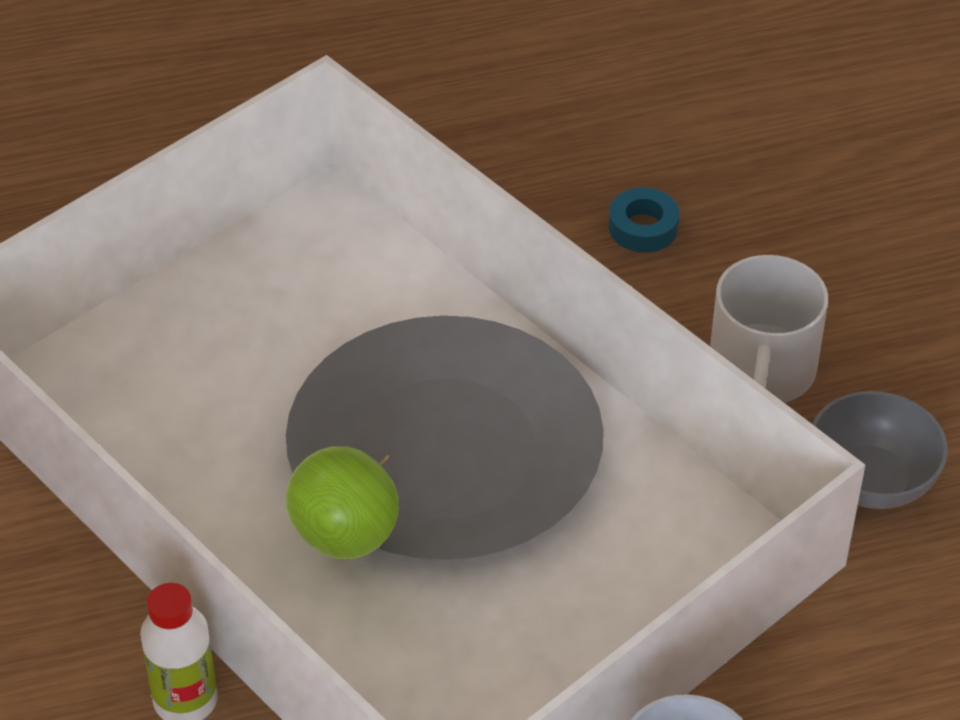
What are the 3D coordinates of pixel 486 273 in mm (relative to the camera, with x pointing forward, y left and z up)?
(1943, -5, 72)

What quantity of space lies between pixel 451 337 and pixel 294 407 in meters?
0.15

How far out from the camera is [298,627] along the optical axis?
172.4 centimetres

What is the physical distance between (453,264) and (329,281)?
0.10 meters

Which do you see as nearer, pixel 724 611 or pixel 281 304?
pixel 724 611

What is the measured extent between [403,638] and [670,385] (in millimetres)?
290

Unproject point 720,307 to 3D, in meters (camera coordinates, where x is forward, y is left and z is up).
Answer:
(1.831, -0.188, 0.041)

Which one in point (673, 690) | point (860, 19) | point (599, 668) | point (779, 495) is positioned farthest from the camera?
point (860, 19)

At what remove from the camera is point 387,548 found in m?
1.75

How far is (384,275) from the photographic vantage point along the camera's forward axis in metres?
1.96

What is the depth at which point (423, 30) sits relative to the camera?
2.18m

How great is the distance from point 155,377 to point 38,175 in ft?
0.88

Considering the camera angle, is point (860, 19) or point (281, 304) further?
point (860, 19)

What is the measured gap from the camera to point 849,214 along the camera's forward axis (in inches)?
79.36

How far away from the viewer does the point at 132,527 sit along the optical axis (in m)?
1.71

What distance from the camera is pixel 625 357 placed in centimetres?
184.2

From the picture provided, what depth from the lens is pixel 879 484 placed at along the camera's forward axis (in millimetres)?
1813
